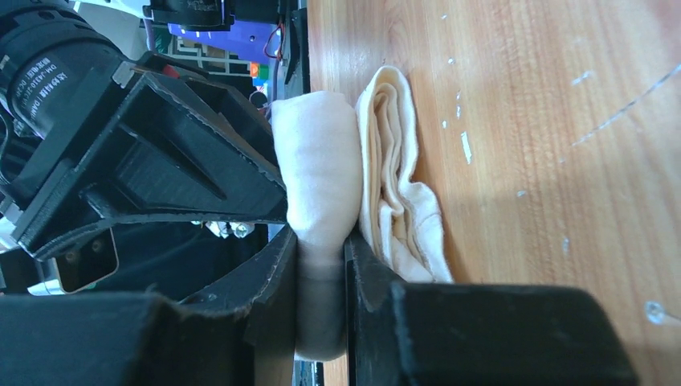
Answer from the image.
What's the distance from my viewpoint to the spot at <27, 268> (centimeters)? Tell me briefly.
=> Approximately 18.3 centimeters.
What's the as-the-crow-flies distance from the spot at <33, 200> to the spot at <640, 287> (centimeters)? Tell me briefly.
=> Roughly 20.0 centimeters in a straight line.
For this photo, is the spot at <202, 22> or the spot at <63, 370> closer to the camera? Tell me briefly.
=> The spot at <63, 370> is closer to the camera.
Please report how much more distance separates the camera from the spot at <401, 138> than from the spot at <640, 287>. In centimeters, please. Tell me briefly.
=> It's 7.6 centimeters farther away.
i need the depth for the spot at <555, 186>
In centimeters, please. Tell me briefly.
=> It's 6.7 centimeters away.
